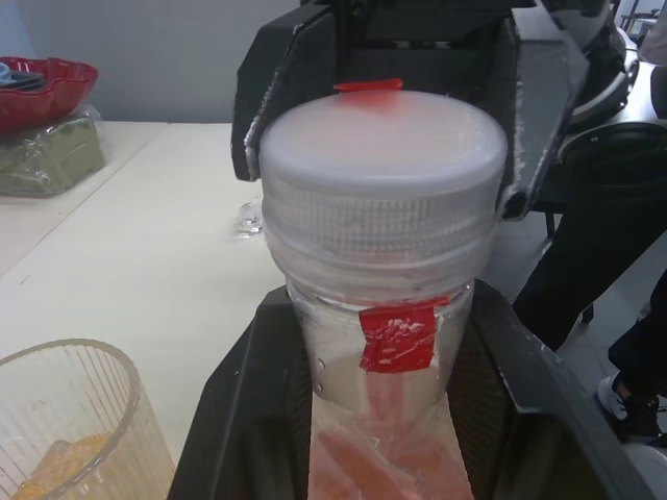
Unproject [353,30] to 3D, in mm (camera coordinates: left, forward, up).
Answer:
(-6, 107, 57)

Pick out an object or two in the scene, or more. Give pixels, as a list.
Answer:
- short clear ribbed glass (64, 429)

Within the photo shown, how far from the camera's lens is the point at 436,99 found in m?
0.067

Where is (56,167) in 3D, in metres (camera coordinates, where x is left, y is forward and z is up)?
(0.308, 0.454, 0.090)

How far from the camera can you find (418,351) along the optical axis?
6.3cm

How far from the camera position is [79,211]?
1.463ft

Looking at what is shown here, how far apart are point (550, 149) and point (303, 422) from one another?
58mm

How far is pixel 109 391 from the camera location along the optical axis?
0.557 feet

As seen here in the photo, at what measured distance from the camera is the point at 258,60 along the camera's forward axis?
0.077 m

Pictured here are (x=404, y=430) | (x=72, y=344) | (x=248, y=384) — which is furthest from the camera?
(x=72, y=344)

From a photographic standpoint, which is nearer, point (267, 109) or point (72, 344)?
point (267, 109)

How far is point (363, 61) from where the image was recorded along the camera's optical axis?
11.2 cm

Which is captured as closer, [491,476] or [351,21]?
[491,476]

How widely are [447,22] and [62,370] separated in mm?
186

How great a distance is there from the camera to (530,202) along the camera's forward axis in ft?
0.200

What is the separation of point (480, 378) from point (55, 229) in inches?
18.51

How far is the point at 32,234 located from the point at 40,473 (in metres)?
0.323

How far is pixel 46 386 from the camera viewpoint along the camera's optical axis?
16.3cm
